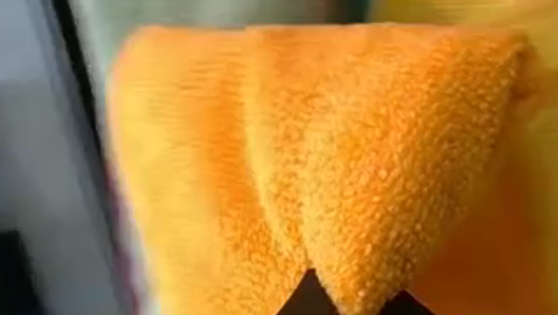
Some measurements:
Operator: Is the camera closer to the spot at pixel [112, 7] than to the spot at pixel [275, 142]? Format: JSON
Robot: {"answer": false}
Operator: Who's closer to the camera, the spot at pixel [149, 20] or the spot at pixel [291, 284]? Format: JSON
Robot: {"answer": "spot at pixel [291, 284]"}
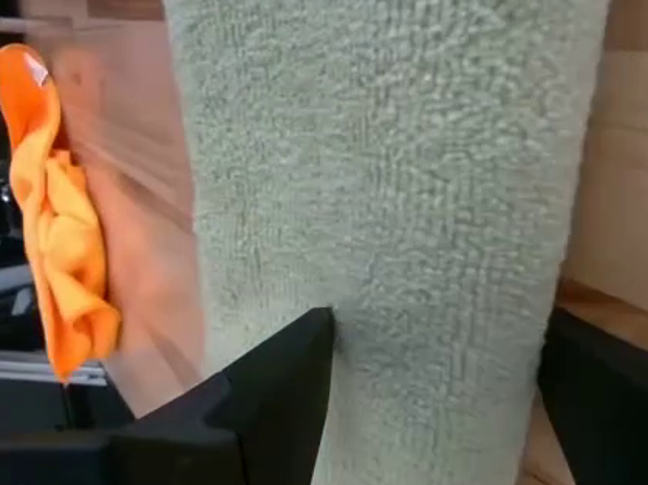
Operator: Is the camera closer to the spot at pixel [498, 184] than to the spot at pixel [73, 294]? Format: JSON
Robot: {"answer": true}
Operator: Who's closer to the camera, the spot at pixel [528, 451] or the spot at pixel [133, 356]? Format: JSON
Robot: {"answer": "spot at pixel [528, 451]"}
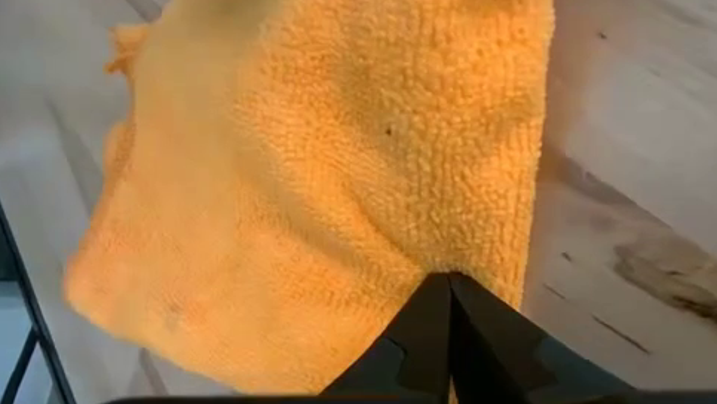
Operator: Is the camera closer to the spot at pixel [349, 112] than to the spot at pixel [536, 247]? Format: JSON
Robot: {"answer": false}
Operator: Who's closer to the camera, the spot at pixel [161, 124] or the spot at pixel [667, 36]? Format: JSON
Robot: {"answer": "spot at pixel [667, 36]"}
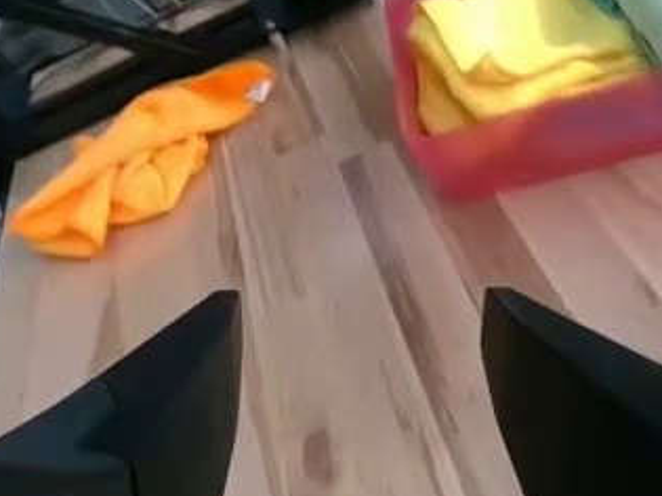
Operator: Is the camera closer to the spot at pixel [484, 480] than to the spot at pixel [515, 362]? Format: JSON
Robot: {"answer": false}
Operator: Who's closer to the camera, the spot at pixel [318, 43] or the spot at pixel [217, 446]? Format: JSON
Robot: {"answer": "spot at pixel [217, 446]"}
